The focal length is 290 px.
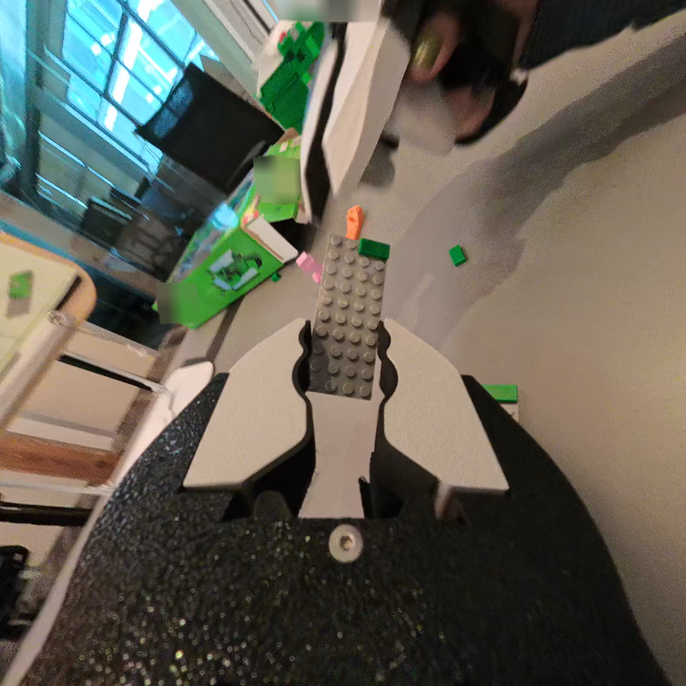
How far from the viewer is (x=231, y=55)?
3.267m

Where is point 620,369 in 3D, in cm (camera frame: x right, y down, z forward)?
(11.4, 1.1, 11.8)

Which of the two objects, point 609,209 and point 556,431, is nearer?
point 556,431

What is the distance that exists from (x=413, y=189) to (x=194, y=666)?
12.61 inches

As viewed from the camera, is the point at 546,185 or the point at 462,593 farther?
the point at 546,185

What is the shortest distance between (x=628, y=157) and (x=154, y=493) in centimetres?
25.4

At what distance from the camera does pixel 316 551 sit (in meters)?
0.049

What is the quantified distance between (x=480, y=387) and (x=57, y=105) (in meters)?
6.916

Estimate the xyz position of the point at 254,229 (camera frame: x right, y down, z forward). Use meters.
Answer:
(-0.106, -0.137, 0.347)

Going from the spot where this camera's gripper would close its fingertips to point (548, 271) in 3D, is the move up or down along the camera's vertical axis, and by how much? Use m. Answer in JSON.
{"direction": "up", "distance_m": 0.030}

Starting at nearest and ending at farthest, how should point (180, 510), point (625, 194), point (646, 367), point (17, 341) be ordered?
point (180, 510), point (646, 367), point (625, 194), point (17, 341)

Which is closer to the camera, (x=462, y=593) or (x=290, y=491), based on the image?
(x=462, y=593)

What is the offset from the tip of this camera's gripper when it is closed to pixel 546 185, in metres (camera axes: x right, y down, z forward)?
(0.129, -0.090, 0.038)

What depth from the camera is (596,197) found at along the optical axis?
15.8cm

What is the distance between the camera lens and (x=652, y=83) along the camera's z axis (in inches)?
6.56

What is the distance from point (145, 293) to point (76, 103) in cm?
363.4

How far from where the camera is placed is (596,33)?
145 millimetres

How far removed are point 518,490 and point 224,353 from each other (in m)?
0.392

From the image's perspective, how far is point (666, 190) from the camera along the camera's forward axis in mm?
137

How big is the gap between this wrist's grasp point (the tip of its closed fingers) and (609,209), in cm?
15.2

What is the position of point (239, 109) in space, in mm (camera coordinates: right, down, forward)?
(-441, -994, 1227)

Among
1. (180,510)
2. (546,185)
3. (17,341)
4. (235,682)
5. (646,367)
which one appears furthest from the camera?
(17,341)

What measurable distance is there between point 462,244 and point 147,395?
3531 mm

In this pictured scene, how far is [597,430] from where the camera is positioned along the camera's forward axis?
0.375ft

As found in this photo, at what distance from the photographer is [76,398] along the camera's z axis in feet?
9.462

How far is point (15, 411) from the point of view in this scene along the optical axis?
0.289 m

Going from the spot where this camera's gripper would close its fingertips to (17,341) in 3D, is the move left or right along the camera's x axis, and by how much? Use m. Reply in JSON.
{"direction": "left", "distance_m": 0.335}
